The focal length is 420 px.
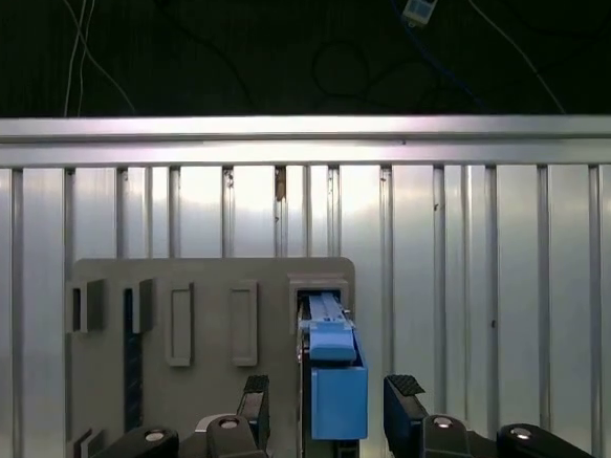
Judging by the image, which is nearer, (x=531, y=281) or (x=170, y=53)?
(x=531, y=281)

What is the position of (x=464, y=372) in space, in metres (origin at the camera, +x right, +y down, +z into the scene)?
(0.120, 0.108, 0.312)

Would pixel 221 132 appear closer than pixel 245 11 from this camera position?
Yes

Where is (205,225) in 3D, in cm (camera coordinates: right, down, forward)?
(-7.5, -0.2, 31.2)

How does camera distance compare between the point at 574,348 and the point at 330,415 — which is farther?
the point at 574,348

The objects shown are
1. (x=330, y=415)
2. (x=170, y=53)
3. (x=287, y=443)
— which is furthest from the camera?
(x=170, y=53)

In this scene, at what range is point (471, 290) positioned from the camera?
31.3cm

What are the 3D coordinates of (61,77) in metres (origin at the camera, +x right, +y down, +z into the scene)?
(-0.675, -0.420, 1.135)

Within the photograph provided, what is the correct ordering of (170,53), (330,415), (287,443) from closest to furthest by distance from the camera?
(330,415), (287,443), (170,53)

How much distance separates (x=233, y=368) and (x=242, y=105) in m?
0.942

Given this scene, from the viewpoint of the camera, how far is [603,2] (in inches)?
45.06

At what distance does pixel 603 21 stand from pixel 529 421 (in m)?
1.275

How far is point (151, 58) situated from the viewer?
1135 mm

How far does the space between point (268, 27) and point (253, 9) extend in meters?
0.066

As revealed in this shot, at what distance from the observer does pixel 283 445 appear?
299 mm

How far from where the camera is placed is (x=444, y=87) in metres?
1.132

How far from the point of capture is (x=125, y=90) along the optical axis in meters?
1.131

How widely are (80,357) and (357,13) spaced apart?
1122 mm

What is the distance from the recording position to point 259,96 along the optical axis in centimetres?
112.8

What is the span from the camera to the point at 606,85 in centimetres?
113.8

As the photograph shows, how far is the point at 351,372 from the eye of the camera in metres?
0.152

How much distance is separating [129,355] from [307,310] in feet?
0.456

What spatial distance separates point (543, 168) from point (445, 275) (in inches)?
4.39
